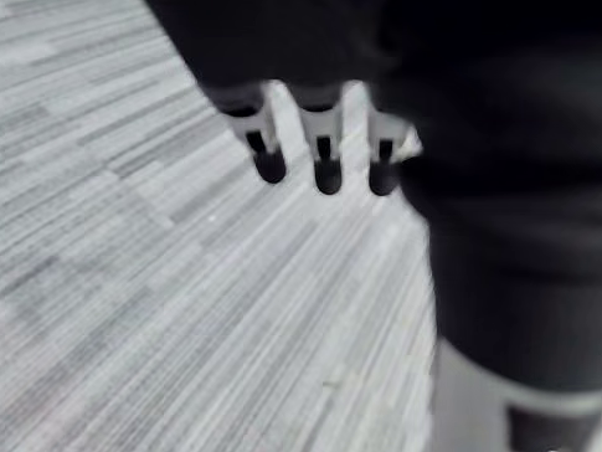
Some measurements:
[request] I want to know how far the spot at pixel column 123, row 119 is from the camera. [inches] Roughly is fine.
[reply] 26
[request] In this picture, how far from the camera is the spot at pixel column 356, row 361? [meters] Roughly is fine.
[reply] 0.62
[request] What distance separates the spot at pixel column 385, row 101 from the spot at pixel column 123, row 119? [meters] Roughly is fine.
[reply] 0.69
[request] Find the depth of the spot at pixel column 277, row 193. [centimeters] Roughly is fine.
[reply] 73
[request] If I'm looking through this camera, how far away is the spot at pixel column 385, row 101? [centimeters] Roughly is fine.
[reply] 7
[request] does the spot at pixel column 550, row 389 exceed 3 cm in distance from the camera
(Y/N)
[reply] Y
